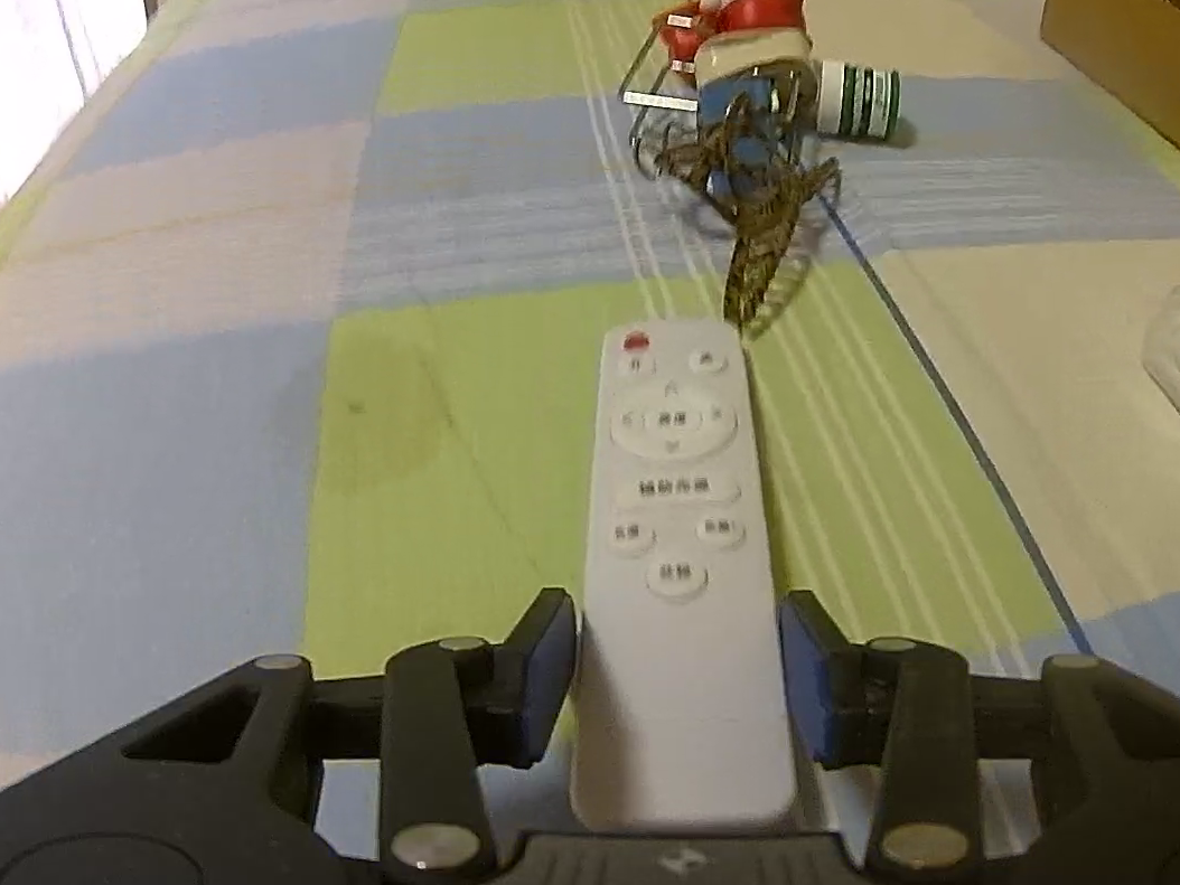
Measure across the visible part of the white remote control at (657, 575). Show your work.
True size ≈ 3.7 cm
Opposite edges: (582, 575), (771, 575)
Size in the image = 771 - 582 = 189 px
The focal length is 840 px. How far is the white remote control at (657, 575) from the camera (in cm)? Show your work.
Distance = focal length · true size / size in the image = 840 · 3.7 / 189 = 16.4 cm
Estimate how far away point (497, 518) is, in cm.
19.9
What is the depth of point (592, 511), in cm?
17.4
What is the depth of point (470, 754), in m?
0.08
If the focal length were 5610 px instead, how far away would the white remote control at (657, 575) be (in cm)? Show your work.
Distance = focal length · true size / size in the image = 5610 · 3.7 / 189 = 109.8 cm
